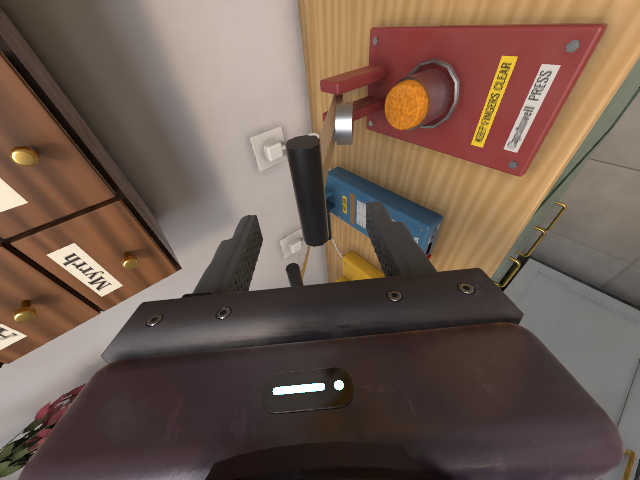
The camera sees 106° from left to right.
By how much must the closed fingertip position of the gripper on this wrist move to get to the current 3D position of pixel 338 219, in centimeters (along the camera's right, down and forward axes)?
(6.2, -5.1, 59.1)

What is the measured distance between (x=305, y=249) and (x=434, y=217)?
25.0 centimetres

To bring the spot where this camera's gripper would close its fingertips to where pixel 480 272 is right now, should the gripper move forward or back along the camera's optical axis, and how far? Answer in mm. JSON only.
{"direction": "back", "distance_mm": 88}

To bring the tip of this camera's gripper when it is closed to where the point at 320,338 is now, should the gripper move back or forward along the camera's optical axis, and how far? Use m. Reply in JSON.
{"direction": "back", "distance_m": 0.100}

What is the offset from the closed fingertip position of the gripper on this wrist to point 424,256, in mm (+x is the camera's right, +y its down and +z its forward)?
(50, 19, -59)

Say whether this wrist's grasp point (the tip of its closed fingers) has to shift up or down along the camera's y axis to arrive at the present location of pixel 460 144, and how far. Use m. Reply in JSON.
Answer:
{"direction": "up", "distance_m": 0.125}

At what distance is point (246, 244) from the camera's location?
0.132 meters

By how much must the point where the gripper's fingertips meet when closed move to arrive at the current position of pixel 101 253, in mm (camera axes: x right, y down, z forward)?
(-263, 29, 135)

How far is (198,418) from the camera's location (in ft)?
0.158

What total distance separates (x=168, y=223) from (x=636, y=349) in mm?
1500

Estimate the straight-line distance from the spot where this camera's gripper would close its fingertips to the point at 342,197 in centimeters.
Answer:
43.9

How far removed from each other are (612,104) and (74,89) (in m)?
0.860

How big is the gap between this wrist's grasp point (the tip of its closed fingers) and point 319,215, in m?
0.034

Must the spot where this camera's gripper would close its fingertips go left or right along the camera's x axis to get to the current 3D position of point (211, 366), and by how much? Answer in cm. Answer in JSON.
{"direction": "left", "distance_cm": 2.1}

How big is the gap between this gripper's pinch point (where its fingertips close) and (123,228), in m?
0.274

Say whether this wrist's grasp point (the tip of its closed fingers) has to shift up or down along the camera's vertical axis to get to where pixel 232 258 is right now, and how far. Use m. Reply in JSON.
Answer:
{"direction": "down", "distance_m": 0.021}

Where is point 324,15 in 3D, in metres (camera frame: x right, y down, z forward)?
(0.008, -0.400, 0.434)

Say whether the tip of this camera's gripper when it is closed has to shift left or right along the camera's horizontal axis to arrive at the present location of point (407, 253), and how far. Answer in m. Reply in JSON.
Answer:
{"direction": "right", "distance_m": 0.043}

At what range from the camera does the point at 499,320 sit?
2.45 inches

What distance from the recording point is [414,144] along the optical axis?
424 millimetres
